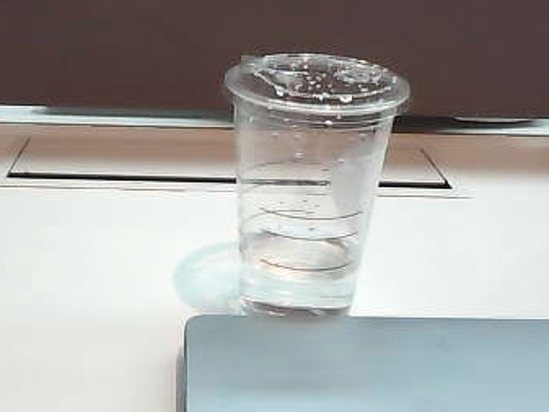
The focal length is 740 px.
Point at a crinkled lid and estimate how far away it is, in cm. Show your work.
Location: (325, 85)
Opposite edges: (225, 79), (409, 89)
Apparent span = √((409 − 225)² + (89 − 79)²) = 184 px
Physical span ≈ 9.2 cm
Depth = focal length × physical span / apparent span = 740 × 9.2 / 184 = 37.0 cm
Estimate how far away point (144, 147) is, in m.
0.69
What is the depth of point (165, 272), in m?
0.48
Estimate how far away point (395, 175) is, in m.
0.64
